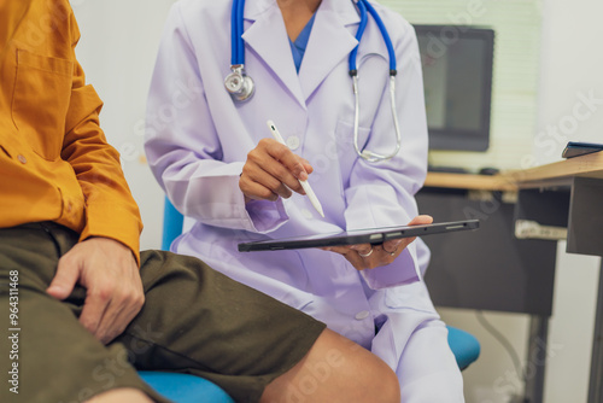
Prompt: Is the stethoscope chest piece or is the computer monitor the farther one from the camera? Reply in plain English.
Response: That's the computer monitor.

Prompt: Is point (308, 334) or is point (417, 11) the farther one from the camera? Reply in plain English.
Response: That's point (417, 11).

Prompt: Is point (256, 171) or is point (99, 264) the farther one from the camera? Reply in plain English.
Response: That's point (256, 171).

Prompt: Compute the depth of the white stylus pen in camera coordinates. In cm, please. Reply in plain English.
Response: Estimated at 102.0cm.

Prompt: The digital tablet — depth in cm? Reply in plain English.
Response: Close to 89.4cm.

